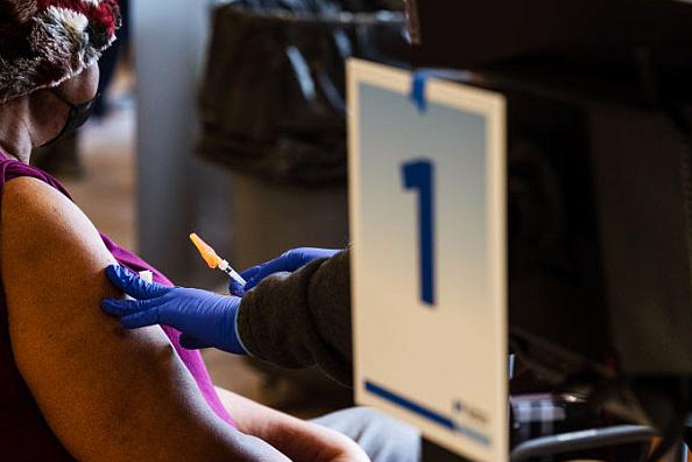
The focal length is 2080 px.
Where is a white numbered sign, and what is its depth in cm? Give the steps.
Position in the image: (431, 257)
Edges: (407, 71), (452, 449)
Apparent span = sqrt((452 - 407)**2 + (449 - 71)**2) = 381 px
Real span ~ 28.2 cm
Distance = focal length * real span / apparent span = 2080 * 28.2 / 381 = 154.0 cm
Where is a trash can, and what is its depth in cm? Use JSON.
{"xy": [290, 104], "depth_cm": 390.6}
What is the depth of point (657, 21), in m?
1.524
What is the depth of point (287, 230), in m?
4.019
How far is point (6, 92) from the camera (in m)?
2.178
